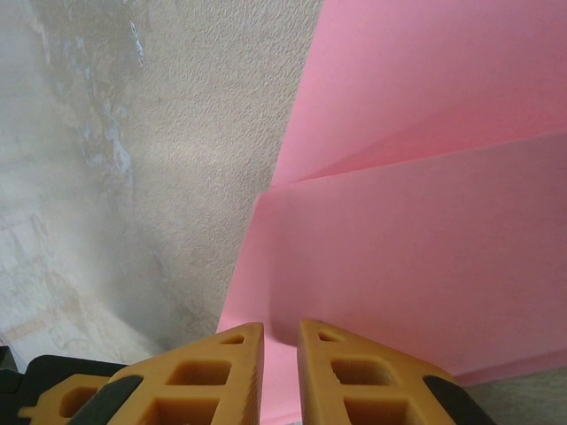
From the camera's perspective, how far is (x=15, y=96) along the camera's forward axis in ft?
0.61

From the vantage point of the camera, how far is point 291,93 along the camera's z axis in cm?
7.4

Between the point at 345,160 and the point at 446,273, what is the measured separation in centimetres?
2.7

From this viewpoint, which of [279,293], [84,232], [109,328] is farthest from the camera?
[109,328]

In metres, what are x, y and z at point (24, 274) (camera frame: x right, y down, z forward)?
(-0.232, 0.058, 0.313)

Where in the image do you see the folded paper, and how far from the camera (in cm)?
(425, 177), 5.9 cm

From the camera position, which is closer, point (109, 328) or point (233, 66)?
point (233, 66)

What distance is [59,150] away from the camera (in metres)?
0.17

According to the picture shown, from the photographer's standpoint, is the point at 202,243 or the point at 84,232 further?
the point at 84,232

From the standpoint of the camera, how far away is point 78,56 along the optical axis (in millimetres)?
128

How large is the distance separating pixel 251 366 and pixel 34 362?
0.309ft

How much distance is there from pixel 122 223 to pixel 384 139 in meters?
0.12

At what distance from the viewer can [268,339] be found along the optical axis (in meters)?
0.10

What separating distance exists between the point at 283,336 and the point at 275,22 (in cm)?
7.6

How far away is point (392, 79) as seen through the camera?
0.06 metres

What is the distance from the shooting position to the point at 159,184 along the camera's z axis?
118mm

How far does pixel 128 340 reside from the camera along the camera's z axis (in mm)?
186

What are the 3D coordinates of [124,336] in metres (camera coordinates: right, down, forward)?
(-0.085, 0.068, 0.187)
